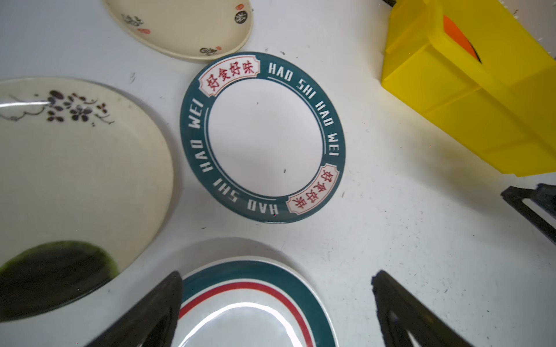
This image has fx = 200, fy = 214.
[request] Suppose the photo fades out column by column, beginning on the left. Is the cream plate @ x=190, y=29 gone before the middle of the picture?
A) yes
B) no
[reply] A)
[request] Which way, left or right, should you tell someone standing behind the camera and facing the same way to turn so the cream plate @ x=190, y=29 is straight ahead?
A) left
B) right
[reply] A)
